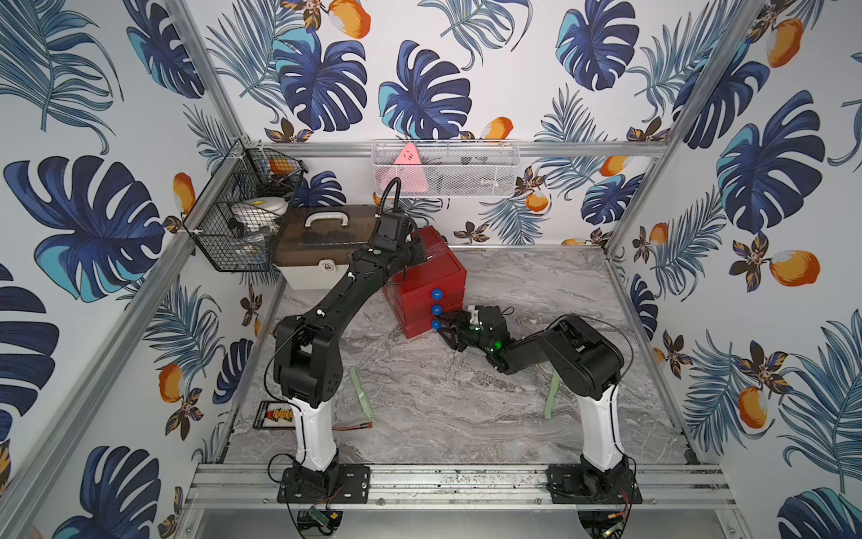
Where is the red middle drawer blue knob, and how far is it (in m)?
(441, 305), 0.927 m
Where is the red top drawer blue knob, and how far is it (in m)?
(440, 291), 0.871 m
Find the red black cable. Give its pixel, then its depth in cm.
(368, 424), 84.9 cm
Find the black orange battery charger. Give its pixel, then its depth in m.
(269, 416), 0.842 m
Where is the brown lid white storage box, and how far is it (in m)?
(315, 248), 0.989 m
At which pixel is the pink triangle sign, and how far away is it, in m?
(409, 157), 0.901 m
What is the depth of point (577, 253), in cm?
123.6
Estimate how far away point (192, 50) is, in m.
0.754
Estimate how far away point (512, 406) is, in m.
0.876
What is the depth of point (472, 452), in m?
0.809
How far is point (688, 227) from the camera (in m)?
0.890
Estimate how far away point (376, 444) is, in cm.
81.9
